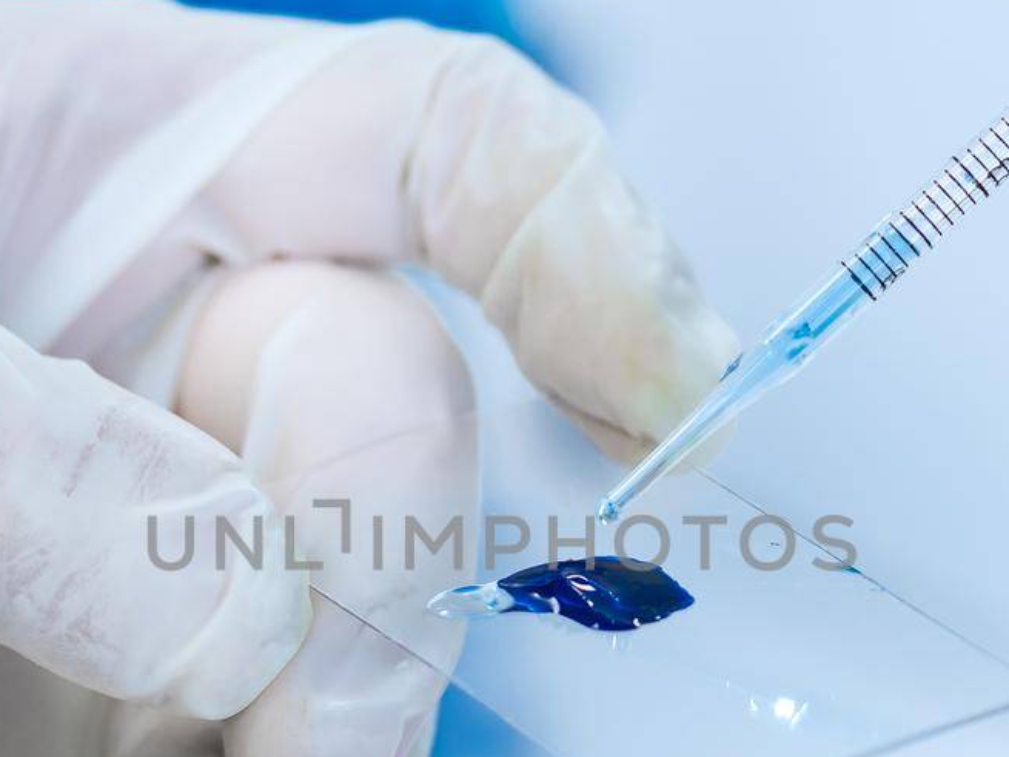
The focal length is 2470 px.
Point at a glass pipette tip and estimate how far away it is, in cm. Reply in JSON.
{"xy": [746, 384], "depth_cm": 26.1}
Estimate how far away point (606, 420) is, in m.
0.286
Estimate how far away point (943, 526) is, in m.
0.376
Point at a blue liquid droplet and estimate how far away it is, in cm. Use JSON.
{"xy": [598, 592], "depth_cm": 25.4}
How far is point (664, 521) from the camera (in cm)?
27.2
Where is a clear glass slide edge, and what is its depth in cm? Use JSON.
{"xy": [655, 683], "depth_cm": 24.5}
